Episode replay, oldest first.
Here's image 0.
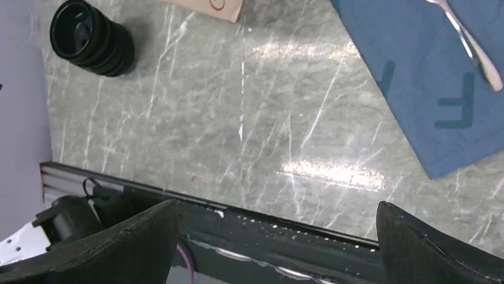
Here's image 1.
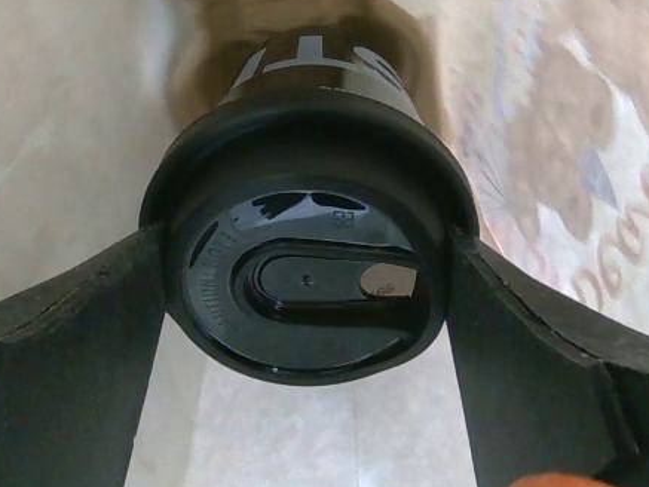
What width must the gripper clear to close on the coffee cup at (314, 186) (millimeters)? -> 78mm.
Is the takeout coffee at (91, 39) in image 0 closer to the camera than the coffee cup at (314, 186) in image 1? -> Nope.
